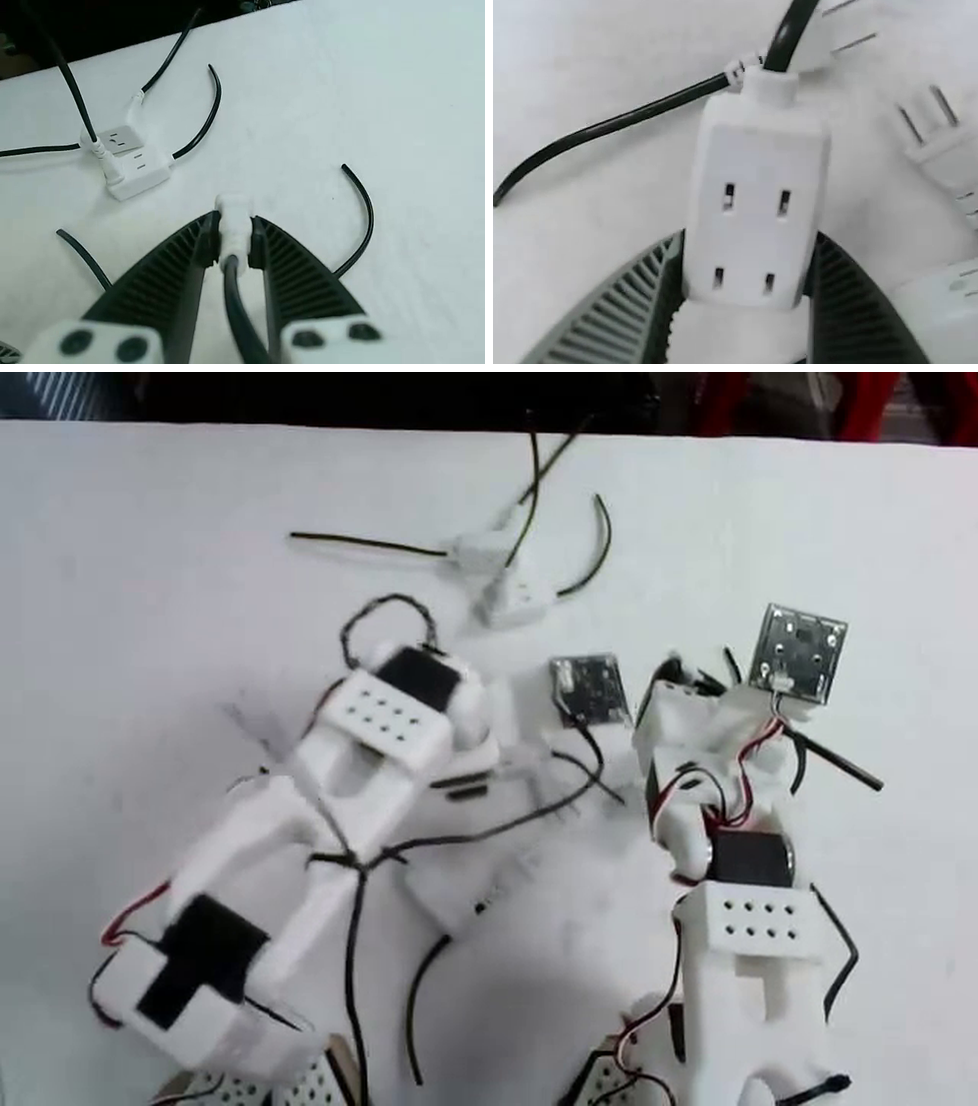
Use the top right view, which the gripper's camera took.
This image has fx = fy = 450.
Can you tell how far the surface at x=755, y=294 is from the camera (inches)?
Somewhere near 4.4 in.
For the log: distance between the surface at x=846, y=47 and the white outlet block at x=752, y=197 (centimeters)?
Just about 6.8 cm.
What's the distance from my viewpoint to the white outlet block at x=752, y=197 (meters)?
0.104 m from the camera.
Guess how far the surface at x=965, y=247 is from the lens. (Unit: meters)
It's roughly 0.164 m from the lens.
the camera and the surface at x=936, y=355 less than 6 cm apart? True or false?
False.
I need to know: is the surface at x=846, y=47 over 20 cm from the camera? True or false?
False.
